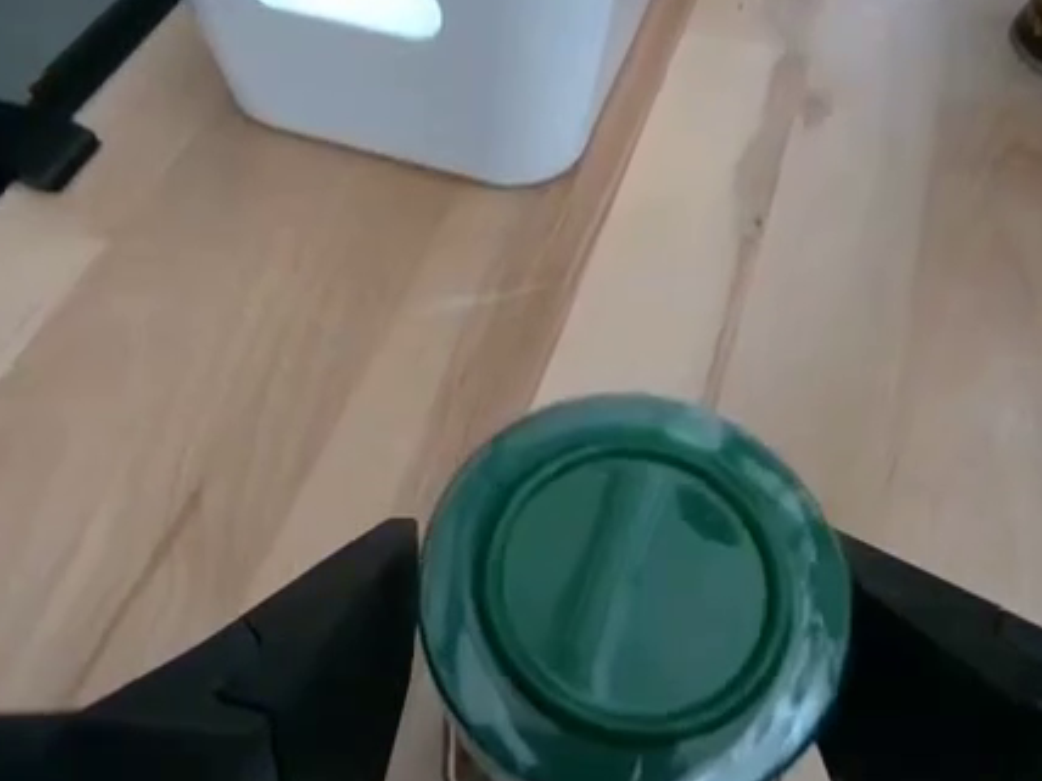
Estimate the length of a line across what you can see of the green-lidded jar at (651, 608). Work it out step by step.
Physical span ~ 4.2 cm
Edge pixels: (422, 608), (848, 608)
Span in the image = 848 - 422 = 426 px
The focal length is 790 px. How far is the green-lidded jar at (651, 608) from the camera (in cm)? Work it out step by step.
Distance = focal length * physical span / span in the image = 790 * 4.2 / 426 = 7.8 cm
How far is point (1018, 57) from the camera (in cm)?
28.4
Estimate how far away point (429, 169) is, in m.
0.254
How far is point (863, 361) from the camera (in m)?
0.219
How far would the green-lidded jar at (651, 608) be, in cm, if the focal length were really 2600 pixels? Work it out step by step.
Distance = focal length * physical span / span in the image = 2600 * 4.2 / 426 = 25.6 cm
